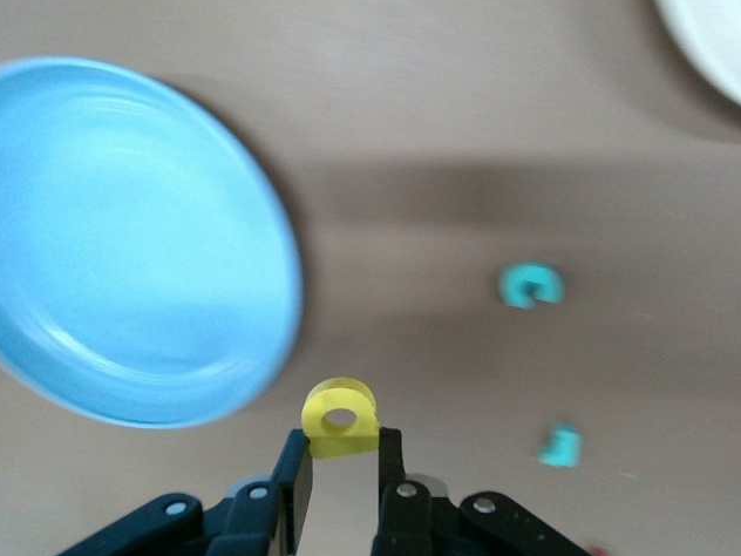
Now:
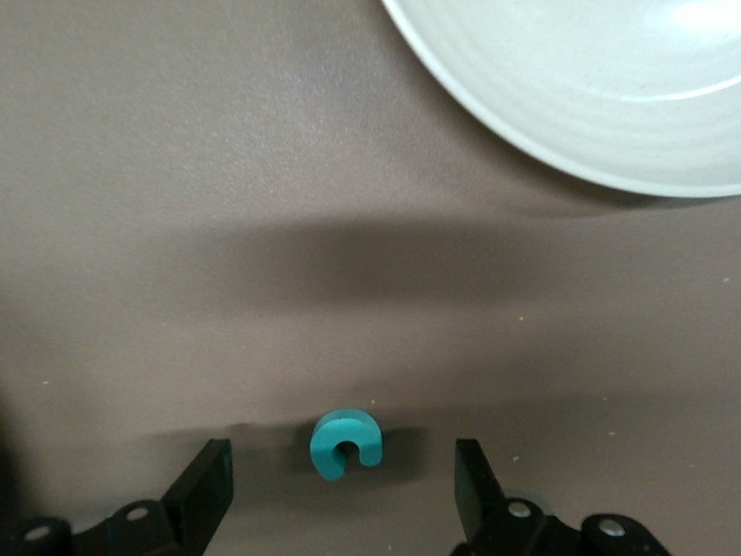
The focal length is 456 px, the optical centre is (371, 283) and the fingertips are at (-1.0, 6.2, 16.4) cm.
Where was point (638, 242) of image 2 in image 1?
out of view
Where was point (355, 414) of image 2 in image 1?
[541, 265]
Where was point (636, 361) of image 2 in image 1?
out of view
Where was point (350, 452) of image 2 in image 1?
[537, 289]
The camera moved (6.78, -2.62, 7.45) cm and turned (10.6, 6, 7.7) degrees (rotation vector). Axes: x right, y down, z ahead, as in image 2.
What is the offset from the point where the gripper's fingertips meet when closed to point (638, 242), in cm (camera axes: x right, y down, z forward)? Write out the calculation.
Match in image 1: out of view, so can't triangulate
Estimated depth ≈ 15.2 cm
Right of the camera = (x - centre x) * depth / focal length = (638 - 371) * 15.2 / 456 = 8.9 cm
Down from the camera = (y - centre y) * depth / focal length = (242 - 283) * 15.2 / 456 = -1.4 cm
From the fingertips = (right, down, depth) - fingertips = (8.9, -1.4, 15.2) - (-1.0, 6.2, 16.4) = (9.9, -7.6, -1.2) cm
Between the fingers? no
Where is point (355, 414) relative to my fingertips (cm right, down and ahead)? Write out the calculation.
Match in image 1: (541, 265)
Lens distortion: small
Corrected for the turn = (541, 265) rotated by (-10.6, -6, -7.7) degrees = (491, 330)
Shift in x = 491 - 355 = 136 px
Pixels from centre = 491 - 371 = 120 px
Depth = (focal length * move right - pixels from centre * move ahead) / shift = (456 * 6.78 - 120 * 7.45) / 136 = (3091.68 - 894) / 136 = 2197.68 / 136 = 16.2 cm
Right of the camera = (x - centre x) * depth / focal length = (355 - 371) * 16.2 / 456 = -0.6 cm
Down from the camera = (y - centre y) * depth / focal length = (414 - 283) * 16.2 / 456 = 4.7 cm
From the fingertips = (right, down, depth) - fingertips = (-0.6, 4.7, 16.2) - (-1.0, 6.2, 16.4) = (0.4, -1.5, -0.2) cm
Between the fingers? maybe
